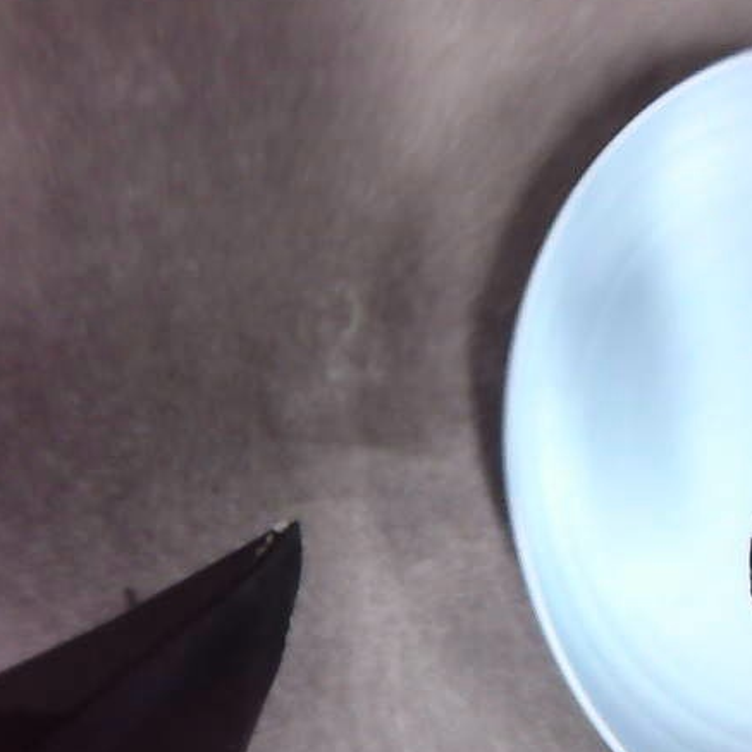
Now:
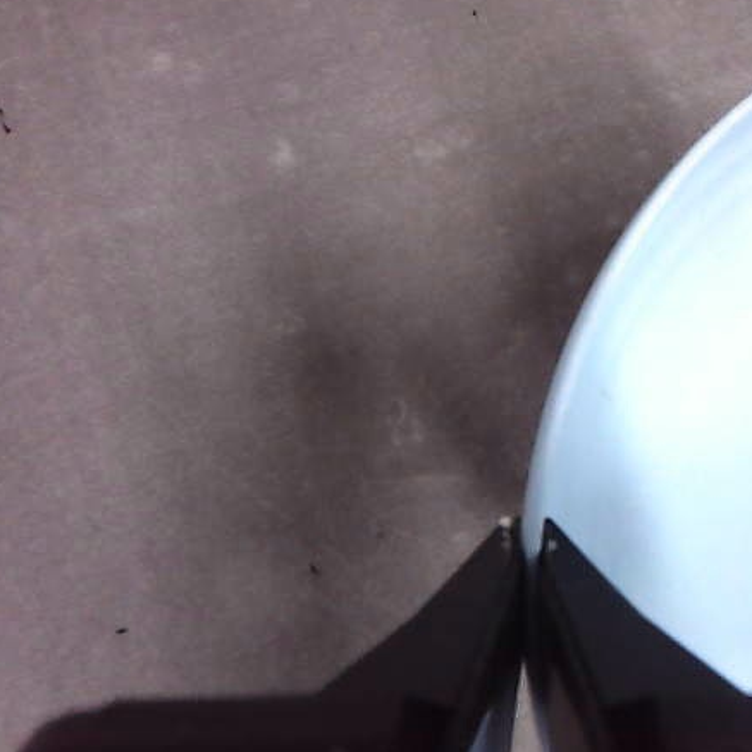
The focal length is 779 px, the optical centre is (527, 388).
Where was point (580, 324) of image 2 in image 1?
moved
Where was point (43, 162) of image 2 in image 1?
out of view
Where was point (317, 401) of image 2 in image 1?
[183, 252]
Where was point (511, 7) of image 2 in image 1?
out of view
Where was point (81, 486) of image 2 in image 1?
out of view
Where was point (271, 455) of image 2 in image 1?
[69, 343]
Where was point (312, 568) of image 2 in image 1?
[128, 585]
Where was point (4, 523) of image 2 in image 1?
out of view
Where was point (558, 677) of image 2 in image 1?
on the gripper
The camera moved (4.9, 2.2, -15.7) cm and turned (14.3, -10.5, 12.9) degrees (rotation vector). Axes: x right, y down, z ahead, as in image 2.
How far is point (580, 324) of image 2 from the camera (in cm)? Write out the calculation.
Match in image 1: it moved, so can't triangulate
Estimated depth: about 13.5 cm
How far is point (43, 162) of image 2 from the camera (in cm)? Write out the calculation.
Match in image 1: out of view, so can't triangulate
Estimated depth: about 36.7 cm
